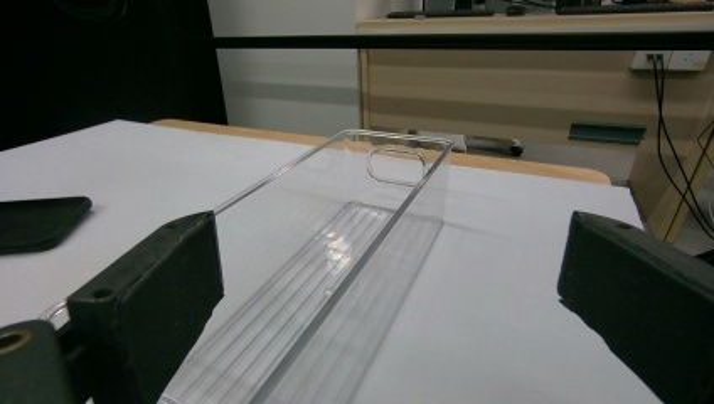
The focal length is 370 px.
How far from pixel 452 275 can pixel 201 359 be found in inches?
6.52

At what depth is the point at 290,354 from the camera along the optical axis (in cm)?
11.2

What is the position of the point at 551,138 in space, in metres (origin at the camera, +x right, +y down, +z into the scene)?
(0.719, -0.231, 1.340)

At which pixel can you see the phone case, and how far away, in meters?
(39, 223), 0.343 meters

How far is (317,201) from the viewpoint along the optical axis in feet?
0.987

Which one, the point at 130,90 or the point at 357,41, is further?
the point at 130,90

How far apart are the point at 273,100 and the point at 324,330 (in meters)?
1.751

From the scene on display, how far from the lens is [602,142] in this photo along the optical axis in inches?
50.00

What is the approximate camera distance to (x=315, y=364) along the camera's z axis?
0.133 m

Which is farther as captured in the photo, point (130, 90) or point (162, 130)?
point (130, 90)

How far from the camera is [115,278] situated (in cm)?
6.1

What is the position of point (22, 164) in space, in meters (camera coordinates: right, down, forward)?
(-0.454, -0.051, 0.496)

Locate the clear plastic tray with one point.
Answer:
(371, 244)

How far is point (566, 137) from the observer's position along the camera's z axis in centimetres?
131.5

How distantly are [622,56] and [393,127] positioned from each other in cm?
82.5

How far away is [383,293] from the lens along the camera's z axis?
0.618 feet

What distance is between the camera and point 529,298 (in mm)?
231

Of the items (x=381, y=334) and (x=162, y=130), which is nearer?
(x=381, y=334)

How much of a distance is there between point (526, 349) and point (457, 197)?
180 millimetres
